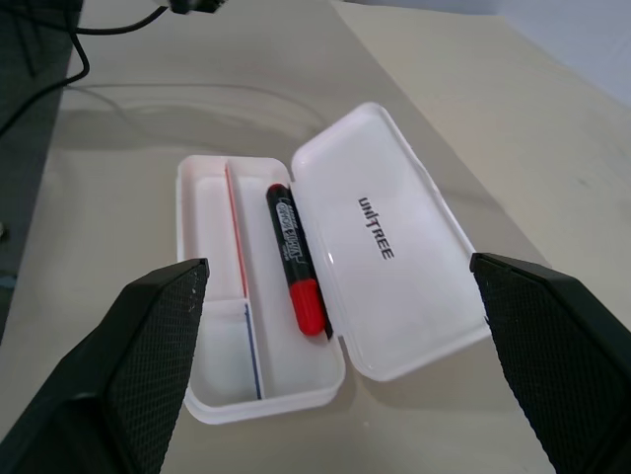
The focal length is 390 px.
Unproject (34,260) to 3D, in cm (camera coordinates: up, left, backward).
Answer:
(-1.5, 17.7, -24.5)

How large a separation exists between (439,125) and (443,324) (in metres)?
0.32

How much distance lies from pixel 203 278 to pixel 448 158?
371 mm

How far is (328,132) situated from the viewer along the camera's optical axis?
1.038 ft

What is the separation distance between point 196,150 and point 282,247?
14.0 centimetres

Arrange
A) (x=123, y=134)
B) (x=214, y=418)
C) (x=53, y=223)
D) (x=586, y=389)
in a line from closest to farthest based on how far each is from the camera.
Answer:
(x=586, y=389)
(x=214, y=418)
(x=53, y=223)
(x=123, y=134)

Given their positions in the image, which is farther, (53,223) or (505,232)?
(505,232)

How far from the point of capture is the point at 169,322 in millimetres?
75

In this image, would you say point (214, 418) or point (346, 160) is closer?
point (214, 418)

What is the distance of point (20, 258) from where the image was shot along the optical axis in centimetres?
25.0

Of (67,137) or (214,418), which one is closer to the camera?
(214,418)

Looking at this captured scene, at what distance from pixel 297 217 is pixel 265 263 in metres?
0.04

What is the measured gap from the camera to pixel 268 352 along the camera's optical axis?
0.23 meters

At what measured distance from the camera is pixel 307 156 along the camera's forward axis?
0.32 metres

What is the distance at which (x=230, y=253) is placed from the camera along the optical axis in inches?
10.73

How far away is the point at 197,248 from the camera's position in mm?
270

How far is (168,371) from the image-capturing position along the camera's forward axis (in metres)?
0.07

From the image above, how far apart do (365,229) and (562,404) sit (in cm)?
19.4

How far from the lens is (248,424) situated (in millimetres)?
201

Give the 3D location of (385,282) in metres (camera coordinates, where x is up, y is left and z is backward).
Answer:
(-0.028, -0.044, -0.232)

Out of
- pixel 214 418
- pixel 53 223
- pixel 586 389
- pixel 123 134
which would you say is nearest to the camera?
pixel 586 389

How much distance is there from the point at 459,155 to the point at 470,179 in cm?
4.0

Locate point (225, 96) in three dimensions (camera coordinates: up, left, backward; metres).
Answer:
(0.145, 0.089, -0.402)
